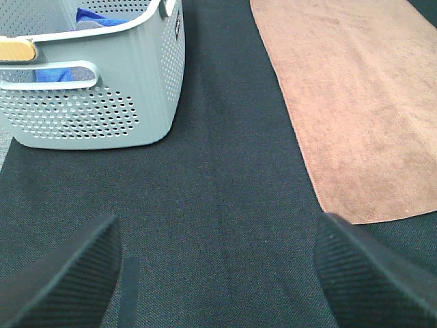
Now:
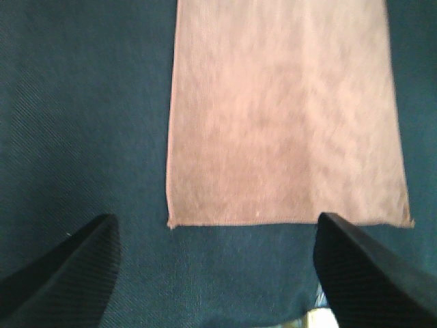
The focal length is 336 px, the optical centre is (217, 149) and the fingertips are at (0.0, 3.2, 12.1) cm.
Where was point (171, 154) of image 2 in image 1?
[314, 183]
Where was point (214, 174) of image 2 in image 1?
[354, 189]
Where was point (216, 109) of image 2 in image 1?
[336, 150]
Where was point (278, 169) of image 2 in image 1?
[409, 175]
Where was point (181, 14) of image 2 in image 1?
[289, 106]
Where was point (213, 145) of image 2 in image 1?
[344, 172]
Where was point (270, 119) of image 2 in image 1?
[384, 144]
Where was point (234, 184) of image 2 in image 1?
[374, 193]
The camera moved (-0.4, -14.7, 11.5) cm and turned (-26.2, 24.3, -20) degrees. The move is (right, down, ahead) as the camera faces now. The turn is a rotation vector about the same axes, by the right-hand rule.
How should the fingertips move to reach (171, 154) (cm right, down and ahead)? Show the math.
Same point in image 1: (314, 183)
Lens distortion: small
With the camera's turn undone = (314, 183) rotated by (26.2, -24.3, 20) degrees = (180, 33)
Parallax in y = 33 - 154 = -121 px
Pixels from centre = 33 - 149 = -116 px
Depth = (focal length · move down - pixels from centre · move ahead) / parallax = (336 · (-14.7) - (-116) · 11.5) / (-121) = (-4939.2 - (-1334)) / (-121) = -3605.2 / (-121) = 29.8 cm
Right of the camera = (x - centre x) · depth / focal length = (171 - 217) · 29.8 / 336 = -4.1 cm
Down from the camera = (y - centre y) · depth / focal length = (154 - 149) · 29.8 / 336 = 0.4 cm
From the fingertips = (right, down, depth) - fingertips = (-4.1, 0.4, 29.8) - (0.0, 3.2, 12.1) = (-4.1, -2.8, 17.7) cm
Between the fingers? no
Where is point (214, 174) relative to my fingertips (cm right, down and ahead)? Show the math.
Same point in image 1: (354, 189)
Lens distortion: small
With the camera's turn undone = (354, 189) rotated by (26.2, -24.3, 20) degrees = (213, 53)
Parallax in y = 53 - 174 = -121 px
Pixels from centre = 53 - 149 = -96 px
Depth = (focal length · move down - pixels from centre · move ahead) / parallax = (336 · (-14.7) - (-96) · 11.5) / (-121) = (-4939.2 - (-1104)) / (-121) = -3835.2 / (-121) = 31.7 cm
Right of the camera = (x - centre x) · depth / focal length = (214 - 217) · 31.7 / 336 = -0.3 cm
Down from the camera = (y - centre y) · depth / focal length = (174 - 149) · 31.7 / 336 = 2.4 cm
From the fingertips = (right, down, depth) - fingertips = (-0.3, 2.4, 31.7) - (0.0, 3.2, 12.1) = (-0.3, -0.8, 19.6) cm
Between the fingers? no
